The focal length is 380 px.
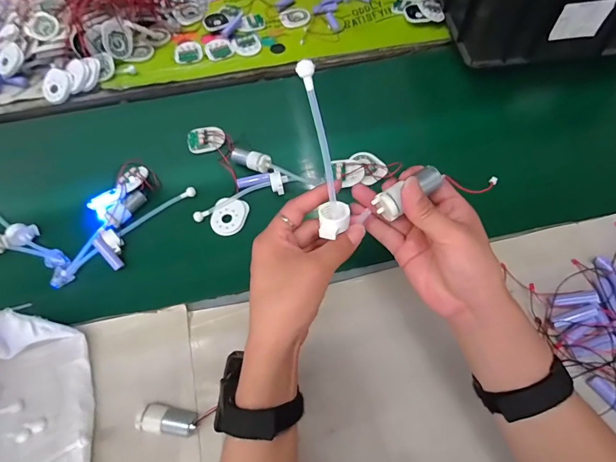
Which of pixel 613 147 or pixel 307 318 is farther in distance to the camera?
pixel 613 147

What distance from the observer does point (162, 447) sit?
40.4 cm

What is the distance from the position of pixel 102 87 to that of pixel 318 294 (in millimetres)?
607

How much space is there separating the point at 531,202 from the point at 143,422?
1.38m

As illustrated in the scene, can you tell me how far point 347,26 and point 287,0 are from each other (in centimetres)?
14.4

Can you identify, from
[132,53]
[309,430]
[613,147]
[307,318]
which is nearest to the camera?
[307,318]

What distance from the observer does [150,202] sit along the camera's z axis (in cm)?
55.2

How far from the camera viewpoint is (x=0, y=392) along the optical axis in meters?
0.43

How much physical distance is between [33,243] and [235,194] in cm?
28.7

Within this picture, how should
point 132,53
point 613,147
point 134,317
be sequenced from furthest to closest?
point 613,147, point 132,53, point 134,317

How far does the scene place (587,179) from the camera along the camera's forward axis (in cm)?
114.0

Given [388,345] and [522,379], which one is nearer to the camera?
[522,379]

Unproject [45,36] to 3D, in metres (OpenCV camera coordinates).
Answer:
(-0.468, -0.347, 0.670)

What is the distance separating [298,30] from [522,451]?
0.74 m

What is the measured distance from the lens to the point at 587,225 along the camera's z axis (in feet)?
1.63

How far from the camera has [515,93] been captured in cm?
118.8

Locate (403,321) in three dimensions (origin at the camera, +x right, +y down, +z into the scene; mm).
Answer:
(115, 109, 452)

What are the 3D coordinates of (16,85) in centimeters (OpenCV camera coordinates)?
(-52.3, -26.2, 67.4)

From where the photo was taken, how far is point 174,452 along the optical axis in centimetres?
40.0

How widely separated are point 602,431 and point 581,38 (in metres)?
0.63

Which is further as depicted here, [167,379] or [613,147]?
[613,147]

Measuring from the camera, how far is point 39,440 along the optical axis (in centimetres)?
41.1

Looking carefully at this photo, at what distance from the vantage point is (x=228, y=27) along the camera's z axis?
73.3 centimetres
